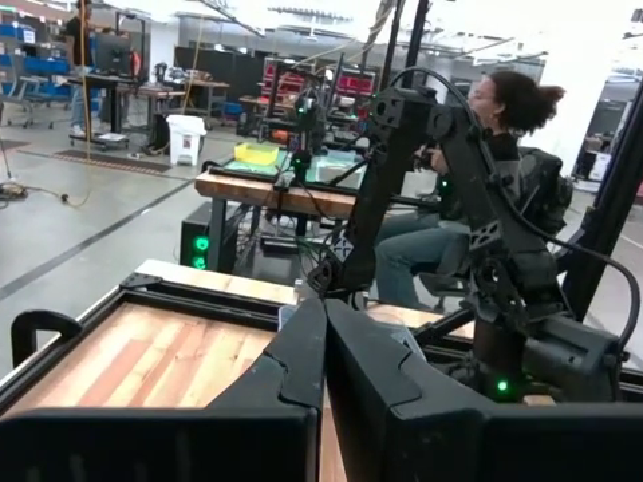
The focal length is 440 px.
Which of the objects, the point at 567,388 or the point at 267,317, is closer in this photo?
the point at 567,388

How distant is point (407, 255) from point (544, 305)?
4.853 ft

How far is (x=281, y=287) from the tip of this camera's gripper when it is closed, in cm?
79.6

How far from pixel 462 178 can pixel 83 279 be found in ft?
8.66

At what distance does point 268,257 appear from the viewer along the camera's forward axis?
290.3cm

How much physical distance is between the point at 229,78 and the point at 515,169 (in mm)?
4374

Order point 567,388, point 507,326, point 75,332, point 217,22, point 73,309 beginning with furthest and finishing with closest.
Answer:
point 217,22 → point 73,309 → point 75,332 → point 507,326 → point 567,388

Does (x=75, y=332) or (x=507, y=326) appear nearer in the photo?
(x=507, y=326)

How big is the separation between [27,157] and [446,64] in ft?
16.38

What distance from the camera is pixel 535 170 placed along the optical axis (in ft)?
6.35

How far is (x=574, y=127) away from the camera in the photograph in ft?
15.58

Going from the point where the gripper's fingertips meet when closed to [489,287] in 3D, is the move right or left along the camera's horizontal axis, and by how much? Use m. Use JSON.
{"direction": "right", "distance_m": 0.174}

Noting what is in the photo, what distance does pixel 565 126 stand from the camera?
473.4 centimetres

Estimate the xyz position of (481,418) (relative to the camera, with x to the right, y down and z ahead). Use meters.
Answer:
(0.014, 0.016, 0.039)

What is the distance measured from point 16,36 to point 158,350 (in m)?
5.83

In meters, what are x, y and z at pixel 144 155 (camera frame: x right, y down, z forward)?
(-2.397, -1.148, 5.666)

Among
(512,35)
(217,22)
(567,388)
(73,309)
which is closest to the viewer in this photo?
(567,388)

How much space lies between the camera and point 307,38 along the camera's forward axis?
5.08 meters

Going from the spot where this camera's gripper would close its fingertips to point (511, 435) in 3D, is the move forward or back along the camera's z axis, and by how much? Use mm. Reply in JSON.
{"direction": "back", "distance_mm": 73}

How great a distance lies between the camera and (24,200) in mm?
3638

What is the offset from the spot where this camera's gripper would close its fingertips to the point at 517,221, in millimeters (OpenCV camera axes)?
(209, -41, 375)

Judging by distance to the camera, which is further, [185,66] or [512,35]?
[185,66]

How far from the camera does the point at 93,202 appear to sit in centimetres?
384.6

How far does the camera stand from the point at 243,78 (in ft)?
17.34

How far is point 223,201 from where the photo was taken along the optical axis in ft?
6.21

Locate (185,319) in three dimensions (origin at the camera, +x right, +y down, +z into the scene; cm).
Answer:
(-23.6, 13.5, 73.1)

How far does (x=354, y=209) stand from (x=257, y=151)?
1.67m
